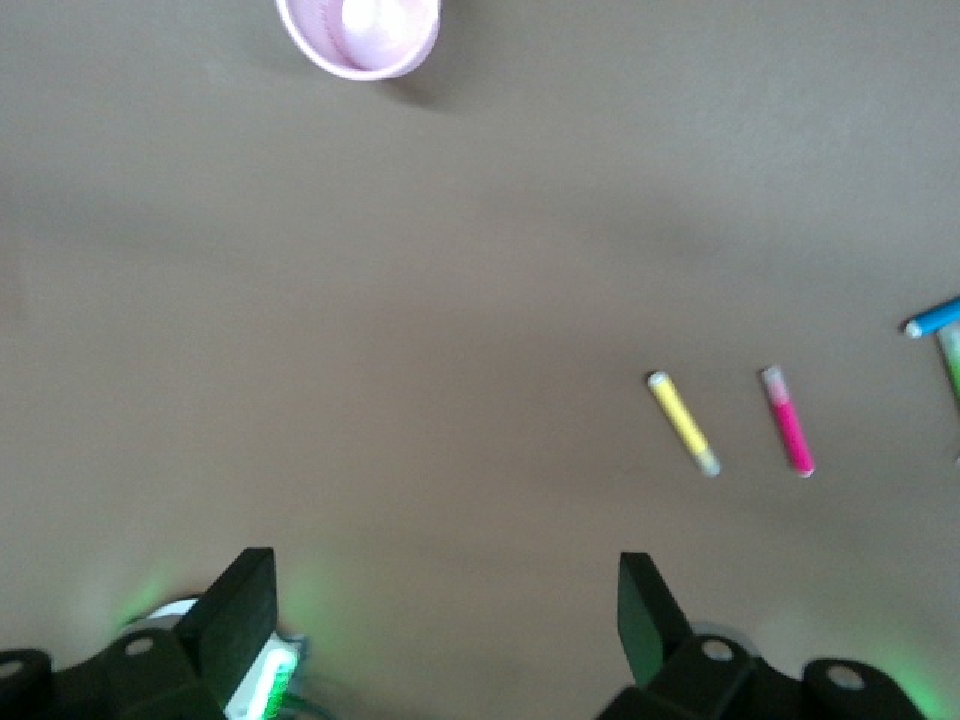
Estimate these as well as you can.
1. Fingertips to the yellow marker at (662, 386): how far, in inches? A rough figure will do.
I estimate 16 inches.
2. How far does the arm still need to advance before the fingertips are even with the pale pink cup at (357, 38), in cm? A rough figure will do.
The pale pink cup at (357, 38): 26 centimeters.
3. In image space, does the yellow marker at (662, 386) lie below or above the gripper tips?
In the image, the yellow marker at (662, 386) is above the gripper tips.
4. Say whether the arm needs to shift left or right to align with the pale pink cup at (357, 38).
Left!
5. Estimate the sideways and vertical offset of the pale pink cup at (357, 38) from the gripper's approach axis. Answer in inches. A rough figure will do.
It's 3 inches left and 11 inches up.
